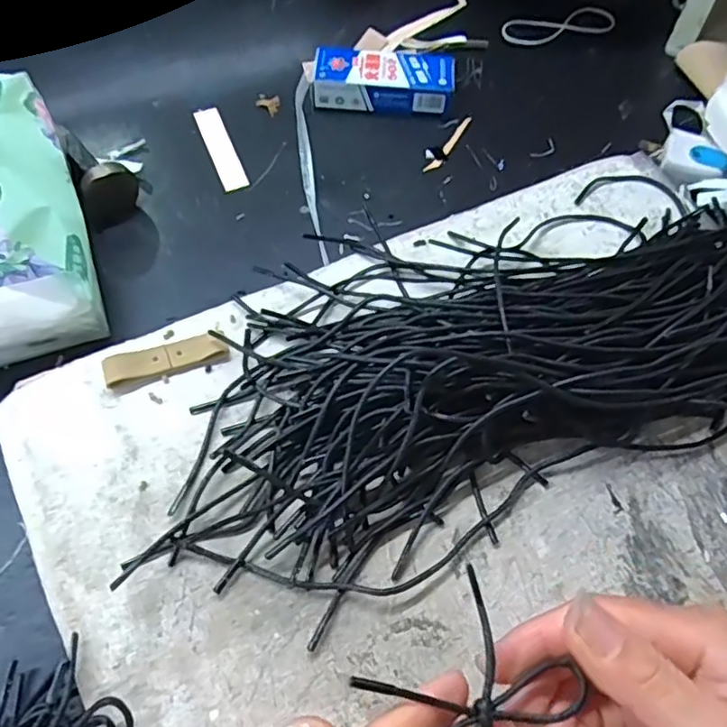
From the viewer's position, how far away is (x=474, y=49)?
520 mm

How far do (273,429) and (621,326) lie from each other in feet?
0.573

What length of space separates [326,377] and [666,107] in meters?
0.379

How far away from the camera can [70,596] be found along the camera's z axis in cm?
26.1

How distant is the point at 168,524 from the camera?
0.907 ft

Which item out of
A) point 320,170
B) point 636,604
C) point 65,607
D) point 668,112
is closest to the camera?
point 636,604

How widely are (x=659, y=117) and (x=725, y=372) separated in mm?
279

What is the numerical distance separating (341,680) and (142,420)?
15.0 cm

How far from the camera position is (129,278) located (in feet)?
1.273

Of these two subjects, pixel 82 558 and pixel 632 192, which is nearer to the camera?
pixel 82 558

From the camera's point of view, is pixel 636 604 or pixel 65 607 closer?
pixel 636 604

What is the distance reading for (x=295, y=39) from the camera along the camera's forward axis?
0.501 m

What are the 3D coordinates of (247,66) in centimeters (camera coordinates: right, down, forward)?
(-9.0, -23.2, 48.8)

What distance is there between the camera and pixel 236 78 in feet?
1.582

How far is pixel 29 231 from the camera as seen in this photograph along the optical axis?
1.011ft

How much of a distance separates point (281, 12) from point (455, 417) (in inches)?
15.36

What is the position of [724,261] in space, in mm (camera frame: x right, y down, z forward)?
(190, -54, 328)

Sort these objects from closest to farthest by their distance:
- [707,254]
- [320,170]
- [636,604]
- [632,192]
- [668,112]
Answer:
[636,604], [707,254], [632,192], [320,170], [668,112]

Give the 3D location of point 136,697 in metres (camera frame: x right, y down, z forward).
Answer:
(-0.088, 0.129, 0.242)

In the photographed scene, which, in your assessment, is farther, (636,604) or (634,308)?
(634,308)

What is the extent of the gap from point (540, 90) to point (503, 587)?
40.0 cm

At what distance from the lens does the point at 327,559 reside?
273mm

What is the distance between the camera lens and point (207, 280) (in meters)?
0.390
